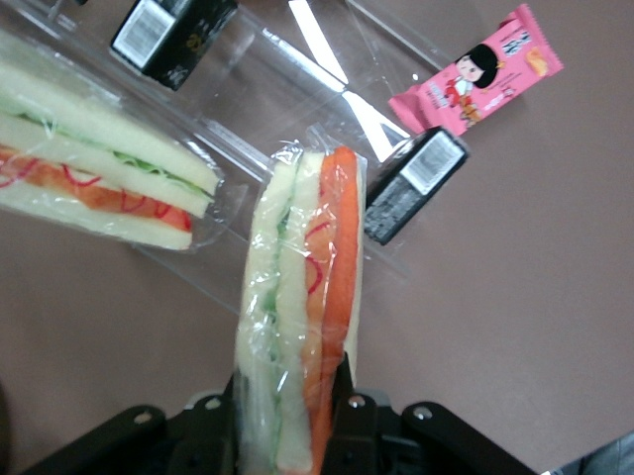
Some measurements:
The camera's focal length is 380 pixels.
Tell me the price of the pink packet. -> Can't tell from the photo.
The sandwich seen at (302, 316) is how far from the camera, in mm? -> 136 mm
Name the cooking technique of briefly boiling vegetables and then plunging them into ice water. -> Blanching.
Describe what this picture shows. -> A black gripper holds a plastic-wrapped sandwich above a brownish surface, with another wrapped sandwich, clear plastic packaging, two small black boxes and a pink packet nearby.
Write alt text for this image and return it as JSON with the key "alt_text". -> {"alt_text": "Gripper holding a wrapped sandwich near clear plastic packaging, black boxes and a pink snack packet"}
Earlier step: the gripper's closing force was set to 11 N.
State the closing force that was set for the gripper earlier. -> The gripper's closing force was set to 11 N.
